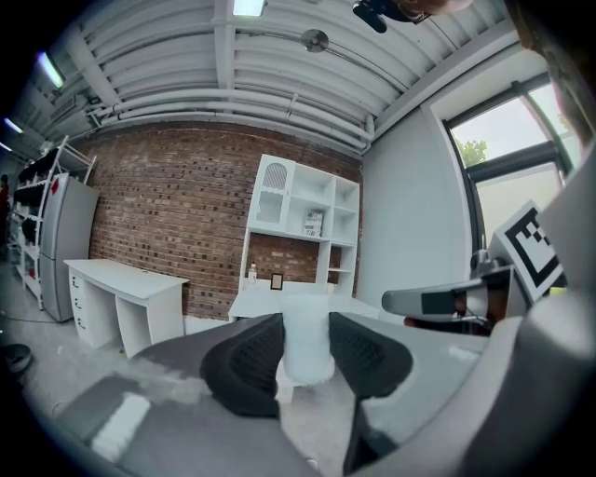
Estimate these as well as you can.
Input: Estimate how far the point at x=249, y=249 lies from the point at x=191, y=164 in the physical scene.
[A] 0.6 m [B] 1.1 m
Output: [B]
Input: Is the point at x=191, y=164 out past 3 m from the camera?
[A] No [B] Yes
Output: [A]
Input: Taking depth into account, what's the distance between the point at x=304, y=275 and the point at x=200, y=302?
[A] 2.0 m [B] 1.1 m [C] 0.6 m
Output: [B]
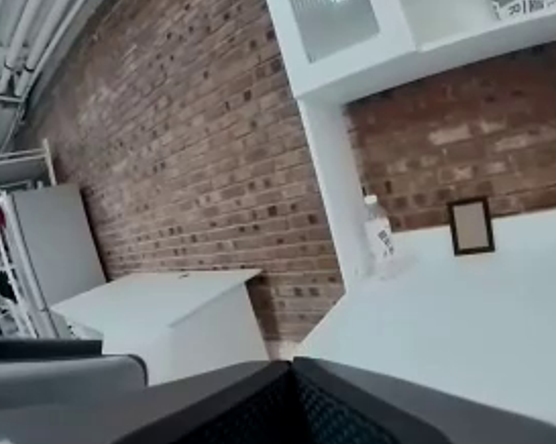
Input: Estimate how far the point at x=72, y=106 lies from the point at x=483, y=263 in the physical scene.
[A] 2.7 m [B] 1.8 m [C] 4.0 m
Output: [A]
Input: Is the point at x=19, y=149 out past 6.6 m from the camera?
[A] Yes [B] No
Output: [B]
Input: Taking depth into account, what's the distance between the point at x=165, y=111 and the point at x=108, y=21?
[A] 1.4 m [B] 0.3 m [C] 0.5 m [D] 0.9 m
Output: [D]
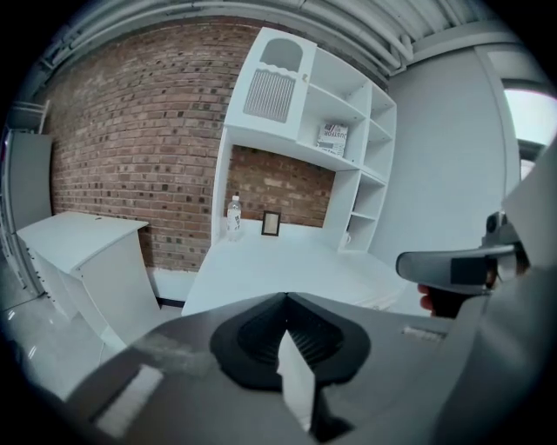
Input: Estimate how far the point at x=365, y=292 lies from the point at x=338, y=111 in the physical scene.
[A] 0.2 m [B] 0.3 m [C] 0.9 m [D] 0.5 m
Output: [C]
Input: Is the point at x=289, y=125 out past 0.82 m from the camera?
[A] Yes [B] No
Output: [B]
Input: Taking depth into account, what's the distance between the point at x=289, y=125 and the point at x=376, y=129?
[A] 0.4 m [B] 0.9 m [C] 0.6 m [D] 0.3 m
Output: [C]
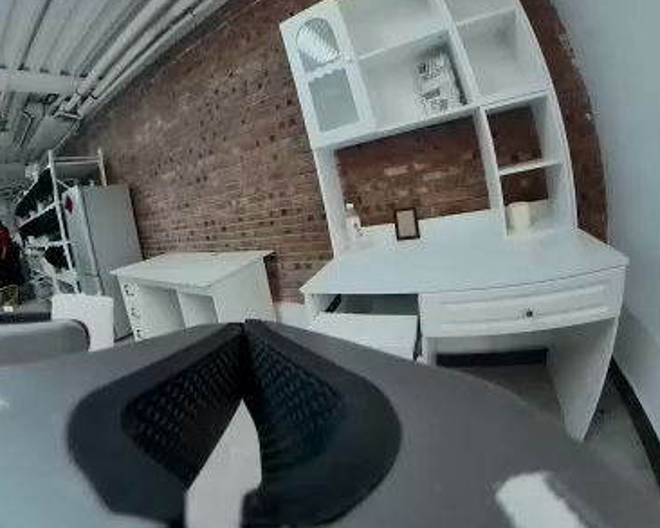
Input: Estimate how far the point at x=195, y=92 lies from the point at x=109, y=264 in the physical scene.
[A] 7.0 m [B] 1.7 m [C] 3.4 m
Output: [B]
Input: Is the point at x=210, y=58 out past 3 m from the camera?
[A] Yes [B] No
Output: [B]
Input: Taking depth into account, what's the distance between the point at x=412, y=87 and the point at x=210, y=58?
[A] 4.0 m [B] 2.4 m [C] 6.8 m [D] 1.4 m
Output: [D]
